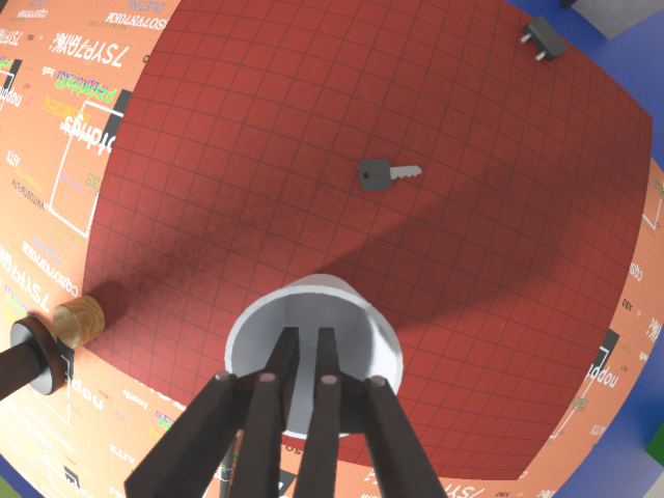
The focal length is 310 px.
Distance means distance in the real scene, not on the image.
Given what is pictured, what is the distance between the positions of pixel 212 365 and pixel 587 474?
2.625m

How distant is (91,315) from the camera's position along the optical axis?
0.199m

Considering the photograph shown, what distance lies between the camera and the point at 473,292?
0.209 m

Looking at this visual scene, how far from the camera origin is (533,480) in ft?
0.772

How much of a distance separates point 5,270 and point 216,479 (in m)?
0.336

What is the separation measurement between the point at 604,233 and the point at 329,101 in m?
0.263

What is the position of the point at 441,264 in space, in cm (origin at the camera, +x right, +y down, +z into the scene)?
(7.7, 1.1, 20.7)

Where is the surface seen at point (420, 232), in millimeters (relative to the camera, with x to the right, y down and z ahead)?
(61, -11, 205)

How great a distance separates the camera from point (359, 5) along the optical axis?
186mm

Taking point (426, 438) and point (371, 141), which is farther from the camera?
point (426, 438)

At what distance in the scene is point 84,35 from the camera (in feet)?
0.611

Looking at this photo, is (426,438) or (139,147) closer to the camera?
(139,147)

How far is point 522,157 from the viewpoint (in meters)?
0.198

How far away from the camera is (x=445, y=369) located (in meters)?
0.217

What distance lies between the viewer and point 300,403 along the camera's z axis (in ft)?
0.501

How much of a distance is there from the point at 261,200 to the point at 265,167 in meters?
0.023

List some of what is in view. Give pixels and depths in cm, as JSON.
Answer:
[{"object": "charger", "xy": [543, 38], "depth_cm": 17.1}, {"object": "key", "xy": [382, 173], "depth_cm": 19.8}, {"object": "pen", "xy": [227, 471], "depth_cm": 22.1}, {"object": "cylinder", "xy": [78, 321], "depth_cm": 18.2}, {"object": "cup", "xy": [309, 315], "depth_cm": 20.8}]
